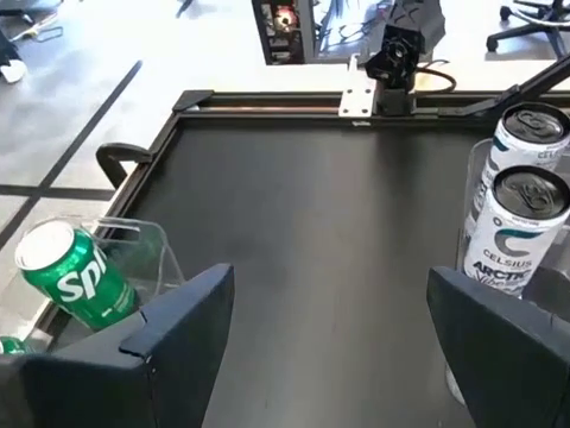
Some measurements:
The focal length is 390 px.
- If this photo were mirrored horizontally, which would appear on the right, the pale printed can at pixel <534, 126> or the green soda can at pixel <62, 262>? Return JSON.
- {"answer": "the green soda can"}
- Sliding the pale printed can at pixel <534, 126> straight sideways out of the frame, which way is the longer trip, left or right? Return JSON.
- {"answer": "left"}
